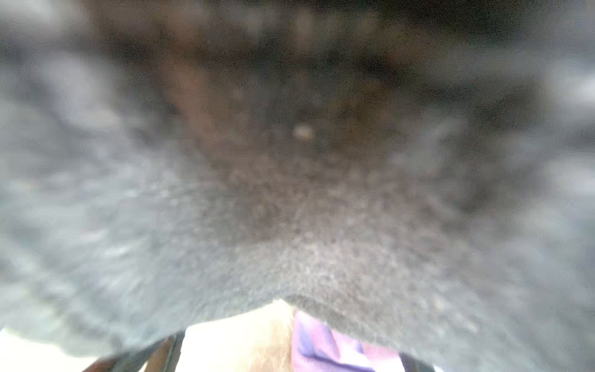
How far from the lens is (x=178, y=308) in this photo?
0.214 ft

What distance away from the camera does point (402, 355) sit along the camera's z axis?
3.51 inches

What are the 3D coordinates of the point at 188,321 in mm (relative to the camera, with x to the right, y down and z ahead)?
(-34, 43, 69)

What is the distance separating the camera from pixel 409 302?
0.061 m

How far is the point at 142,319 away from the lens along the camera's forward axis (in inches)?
2.41

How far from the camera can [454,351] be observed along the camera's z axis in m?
0.059

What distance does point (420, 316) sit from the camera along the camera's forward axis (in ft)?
0.197

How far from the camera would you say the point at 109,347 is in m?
0.060

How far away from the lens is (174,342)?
0.082m

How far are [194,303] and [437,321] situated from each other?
0.072 meters

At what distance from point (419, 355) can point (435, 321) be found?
0.016 m

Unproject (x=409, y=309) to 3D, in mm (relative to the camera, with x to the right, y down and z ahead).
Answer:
(35, 35, 62)

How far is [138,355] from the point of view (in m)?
0.063

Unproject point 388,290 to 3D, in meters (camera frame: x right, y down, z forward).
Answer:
(0.030, 0.031, 0.064)
